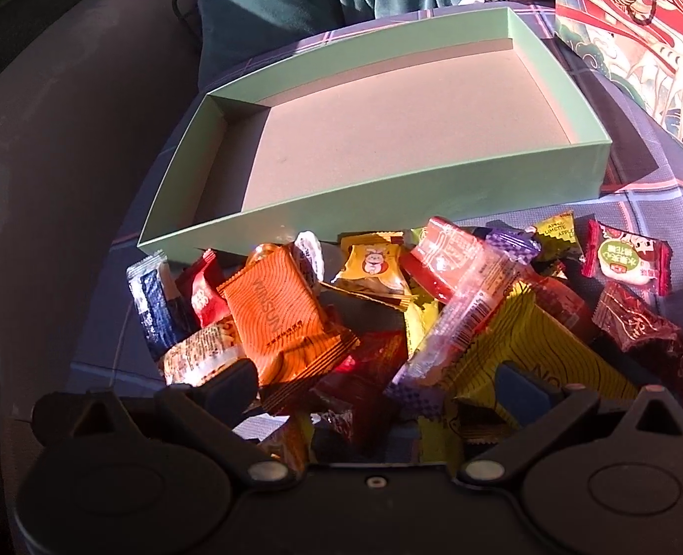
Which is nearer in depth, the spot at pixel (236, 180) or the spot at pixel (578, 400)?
spot at pixel (578, 400)
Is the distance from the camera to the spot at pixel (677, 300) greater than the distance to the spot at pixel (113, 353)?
Nope
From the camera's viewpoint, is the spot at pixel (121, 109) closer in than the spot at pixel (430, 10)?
Nope
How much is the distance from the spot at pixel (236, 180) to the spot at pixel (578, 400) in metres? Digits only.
0.375
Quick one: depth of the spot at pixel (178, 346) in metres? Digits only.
0.272
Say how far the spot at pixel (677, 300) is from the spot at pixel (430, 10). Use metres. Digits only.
0.500
